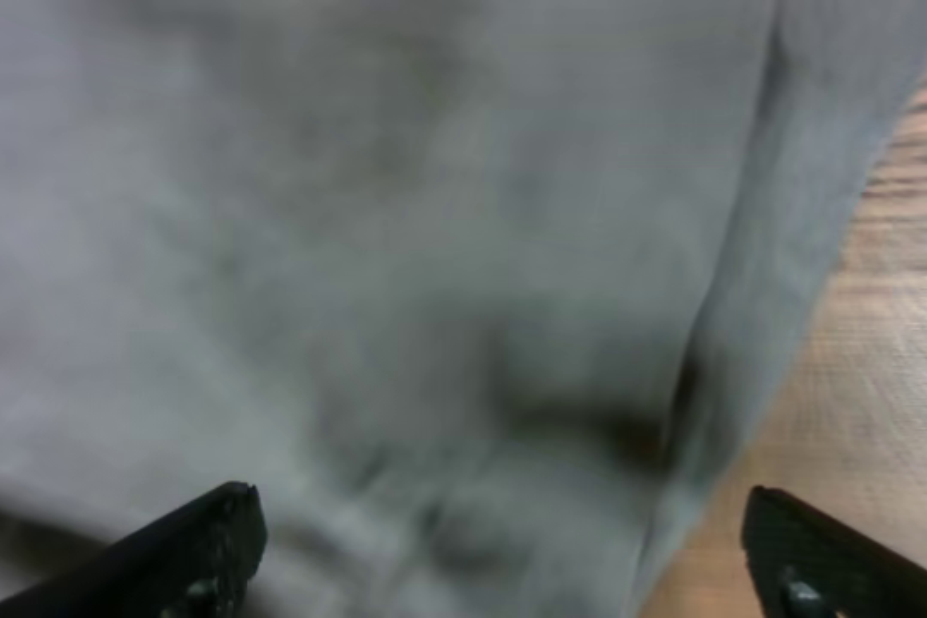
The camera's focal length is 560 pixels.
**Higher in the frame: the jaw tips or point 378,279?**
point 378,279

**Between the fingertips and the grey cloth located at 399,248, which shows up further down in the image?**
the fingertips

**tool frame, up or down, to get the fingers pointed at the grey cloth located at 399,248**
up

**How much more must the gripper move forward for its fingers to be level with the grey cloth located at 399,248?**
approx. 1.5 centimetres

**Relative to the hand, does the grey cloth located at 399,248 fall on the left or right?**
left

